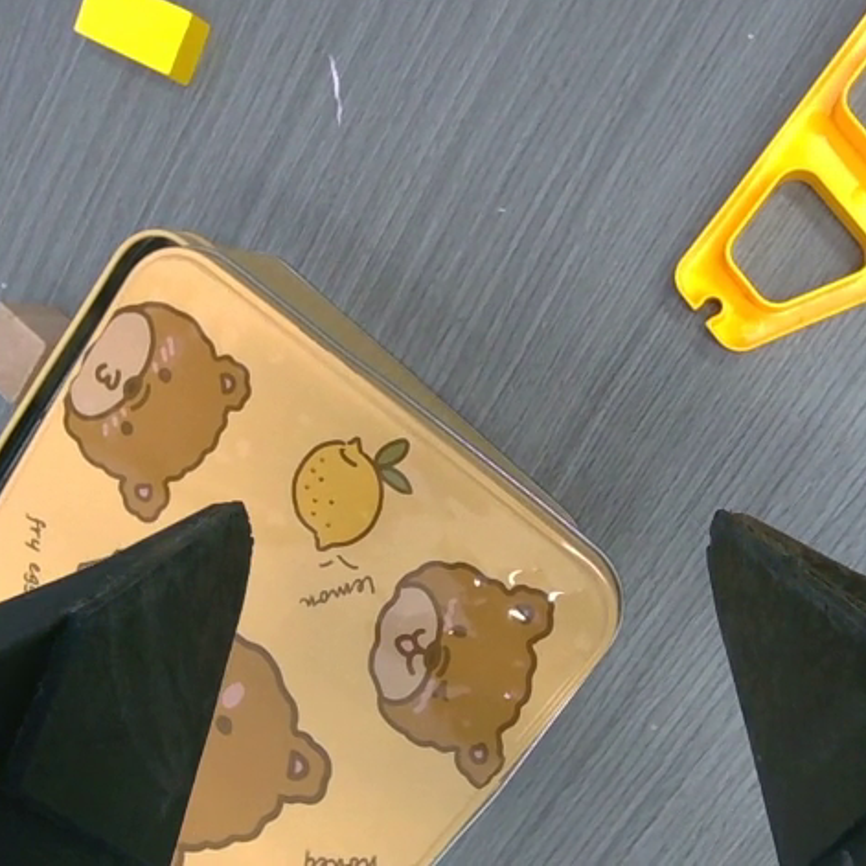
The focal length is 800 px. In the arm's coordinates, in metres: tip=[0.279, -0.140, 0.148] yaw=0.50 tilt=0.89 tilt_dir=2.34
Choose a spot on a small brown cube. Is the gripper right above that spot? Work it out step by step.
Small brown cube: pixel (11, 342)
Spot straight below the gripper: (601, 471)
Gap right in the image ≈ -0.226 m
Gap up in the image ≈ 0.048 m
Image right, in the arm's axes = (cos(yaw), sin(yaw)) = (cos(0.50), sin(0.50)) = (0.878, 0.479)
Image up, in the arm's axes = (-sin(yaw), cos(yaw)) = (-0.479, 0.878)
Move = gap right × image right + gap up × image up = -0.226 × (0.878, 0.479) + 0.048 × (-0.479, 0.878) = (-0.221, -0.066) m
Target = tip + move = (0.279, -0.140) + (-0.221, -0.066) = (0.058, -0.206) m
Distance to move = √((-0.221)² + (-0.066)²) = 0.231 m
Lined up (within 0.02 m)? 0.231 ≥ 0.02, so no
